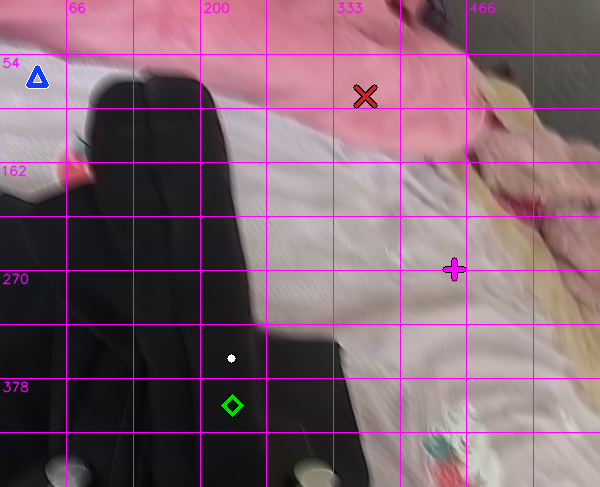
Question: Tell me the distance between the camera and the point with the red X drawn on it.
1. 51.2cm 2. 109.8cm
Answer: 1.

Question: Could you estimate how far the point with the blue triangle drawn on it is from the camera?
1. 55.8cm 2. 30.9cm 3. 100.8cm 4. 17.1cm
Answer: 2.

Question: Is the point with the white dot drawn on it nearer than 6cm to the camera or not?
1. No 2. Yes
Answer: 1.

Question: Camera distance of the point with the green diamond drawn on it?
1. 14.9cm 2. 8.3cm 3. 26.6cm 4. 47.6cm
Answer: 2.

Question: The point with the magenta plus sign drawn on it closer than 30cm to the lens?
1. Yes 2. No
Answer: 2.

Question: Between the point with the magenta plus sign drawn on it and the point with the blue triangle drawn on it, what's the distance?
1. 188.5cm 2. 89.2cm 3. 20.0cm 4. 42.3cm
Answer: 4.

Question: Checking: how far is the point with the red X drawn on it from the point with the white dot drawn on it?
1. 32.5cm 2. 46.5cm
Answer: 2.

